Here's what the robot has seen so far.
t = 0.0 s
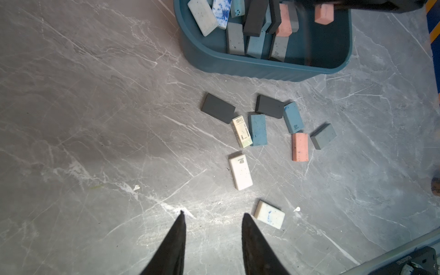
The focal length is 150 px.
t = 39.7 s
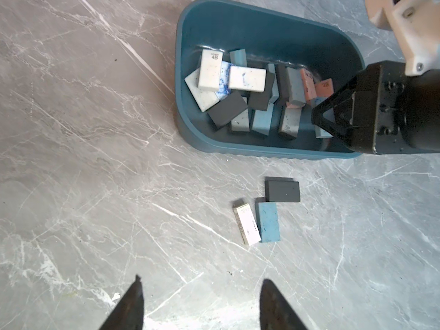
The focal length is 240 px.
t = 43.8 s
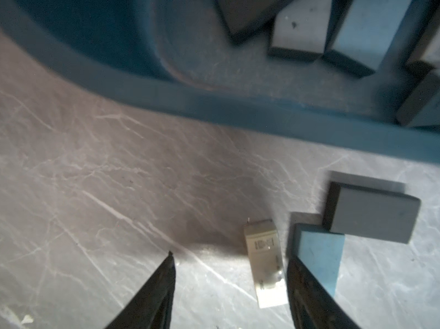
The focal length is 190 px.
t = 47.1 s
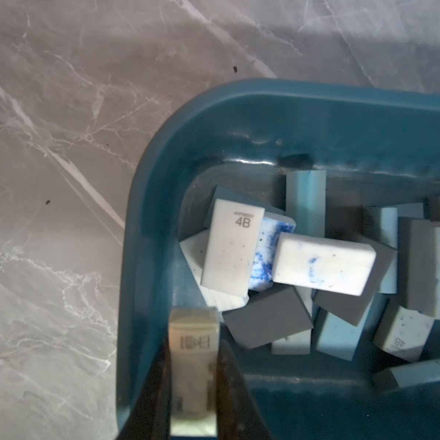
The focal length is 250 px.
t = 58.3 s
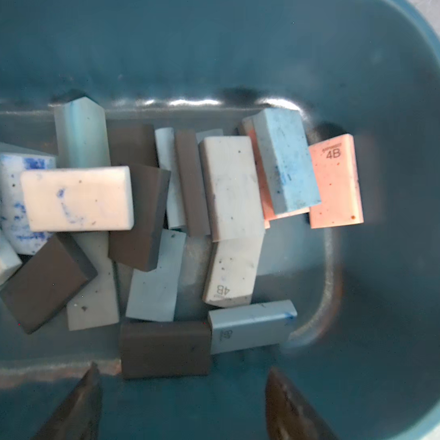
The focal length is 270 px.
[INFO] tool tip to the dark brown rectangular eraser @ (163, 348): 38 mm
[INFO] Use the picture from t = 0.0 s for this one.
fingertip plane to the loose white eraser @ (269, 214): 92 mm
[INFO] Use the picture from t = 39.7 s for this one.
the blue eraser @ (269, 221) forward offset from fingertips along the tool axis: 161 mm
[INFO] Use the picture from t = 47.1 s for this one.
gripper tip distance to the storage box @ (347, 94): 108 mm
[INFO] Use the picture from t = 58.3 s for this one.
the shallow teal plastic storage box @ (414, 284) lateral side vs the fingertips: Right
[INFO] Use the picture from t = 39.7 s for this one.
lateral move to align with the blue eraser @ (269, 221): 77 mm to the right
